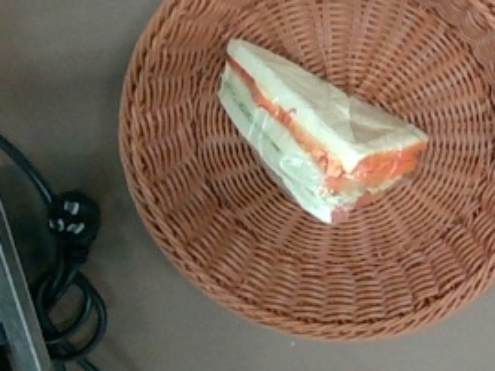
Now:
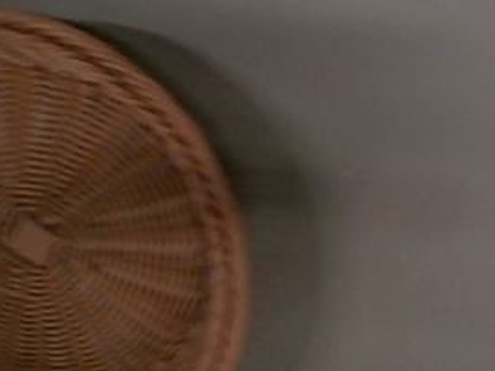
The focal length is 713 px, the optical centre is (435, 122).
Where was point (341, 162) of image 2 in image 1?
out of view
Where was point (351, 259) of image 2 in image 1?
out of view
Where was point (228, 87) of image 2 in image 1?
out of view
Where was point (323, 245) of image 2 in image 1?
out of view
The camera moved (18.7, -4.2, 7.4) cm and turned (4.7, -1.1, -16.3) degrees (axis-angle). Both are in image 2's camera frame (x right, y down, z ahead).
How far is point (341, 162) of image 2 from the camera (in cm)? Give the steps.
Match in image 1: out of view, so can't triangulate
Depth ≈ 43.5 cm
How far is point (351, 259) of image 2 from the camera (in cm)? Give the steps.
Match in image 1: out of view, so can't triangulate
Depth ≈ 44.6 cm
